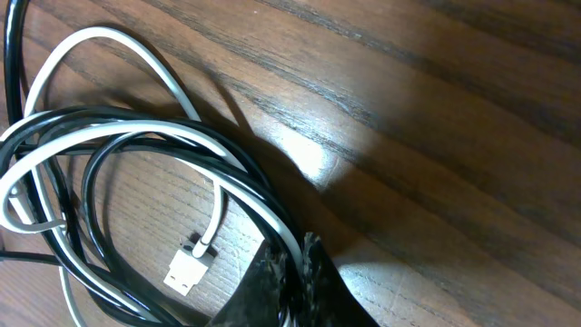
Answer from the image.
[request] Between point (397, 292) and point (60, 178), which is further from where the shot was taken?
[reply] point (60, 178)
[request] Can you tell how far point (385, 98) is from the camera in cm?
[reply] approx. 7.3cm
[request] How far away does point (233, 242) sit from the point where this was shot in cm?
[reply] approx. 10.9cm
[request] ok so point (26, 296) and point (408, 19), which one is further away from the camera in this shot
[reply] point (26, 296)
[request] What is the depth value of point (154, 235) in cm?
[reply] approx. 12.6cm
